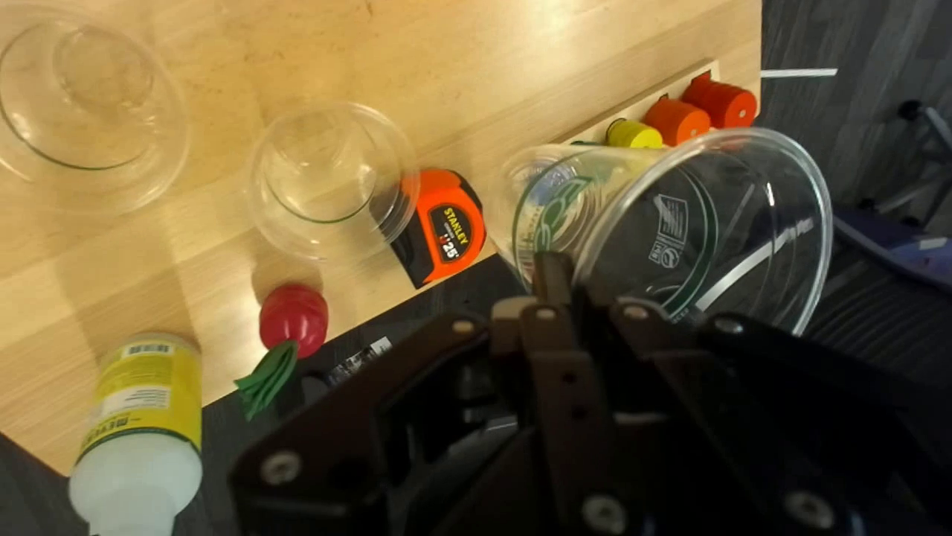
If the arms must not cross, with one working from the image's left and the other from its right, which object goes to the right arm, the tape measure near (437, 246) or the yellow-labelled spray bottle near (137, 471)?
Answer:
the tape measure
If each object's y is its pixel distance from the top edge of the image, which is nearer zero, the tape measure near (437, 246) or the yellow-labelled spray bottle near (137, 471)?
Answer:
the tape measure
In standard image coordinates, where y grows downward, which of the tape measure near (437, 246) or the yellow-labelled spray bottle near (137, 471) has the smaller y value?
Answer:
the tape measure
